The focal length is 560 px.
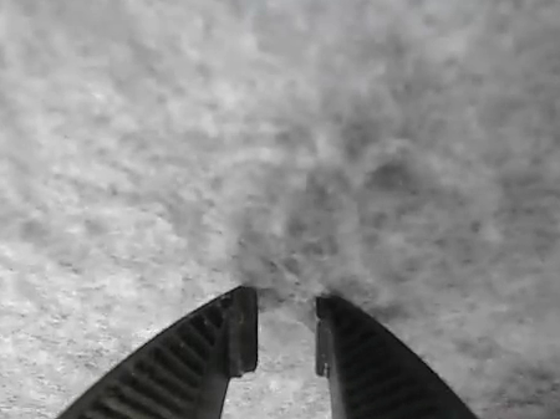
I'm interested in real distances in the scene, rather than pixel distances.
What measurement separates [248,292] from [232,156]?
34 mm

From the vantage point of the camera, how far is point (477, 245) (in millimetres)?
86

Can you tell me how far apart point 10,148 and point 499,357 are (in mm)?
97

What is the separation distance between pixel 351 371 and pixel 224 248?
30 mm

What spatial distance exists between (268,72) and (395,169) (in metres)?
0.022

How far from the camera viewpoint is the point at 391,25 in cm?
6.0

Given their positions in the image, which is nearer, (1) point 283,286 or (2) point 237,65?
(2) point 237,65

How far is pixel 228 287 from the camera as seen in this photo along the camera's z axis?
108 millimetres

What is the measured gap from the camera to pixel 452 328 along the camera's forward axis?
0.348 ft

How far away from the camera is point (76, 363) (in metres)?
0.147

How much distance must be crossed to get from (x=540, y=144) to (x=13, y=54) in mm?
67

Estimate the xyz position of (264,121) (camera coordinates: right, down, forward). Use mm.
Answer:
(-2, -12, 74)

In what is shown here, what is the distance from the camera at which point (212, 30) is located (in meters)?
0.065

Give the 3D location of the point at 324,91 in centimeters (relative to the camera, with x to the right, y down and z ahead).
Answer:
(0.5, -1.4, 6.8)

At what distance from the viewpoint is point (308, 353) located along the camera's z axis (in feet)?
0.408

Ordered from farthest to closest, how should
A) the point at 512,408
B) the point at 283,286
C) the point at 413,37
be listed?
the point at 512,408 > the point at 283,286 > the point at 413,37

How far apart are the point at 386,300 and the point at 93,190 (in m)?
0.054

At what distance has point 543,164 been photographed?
7.2 cm

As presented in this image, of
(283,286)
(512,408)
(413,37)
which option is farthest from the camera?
(512,408)

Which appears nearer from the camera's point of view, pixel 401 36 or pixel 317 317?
pixel 401 36

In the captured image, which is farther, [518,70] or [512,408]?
[512,408]

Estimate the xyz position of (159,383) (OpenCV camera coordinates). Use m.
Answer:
(-0.019, 0.028, 0.090)

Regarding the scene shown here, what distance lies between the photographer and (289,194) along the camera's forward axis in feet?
0.277
